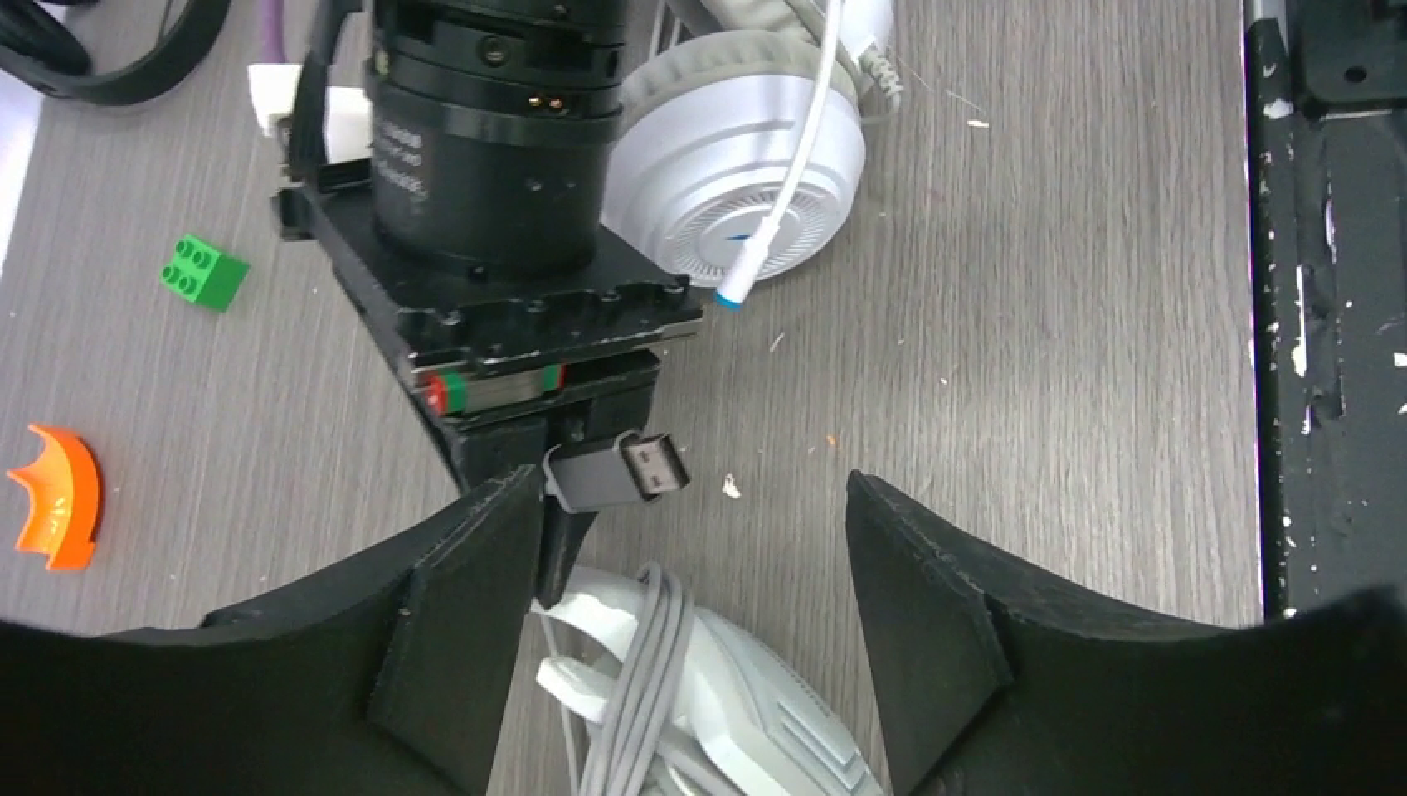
The green brick at (203, 274) is approximately 0.04m in width.
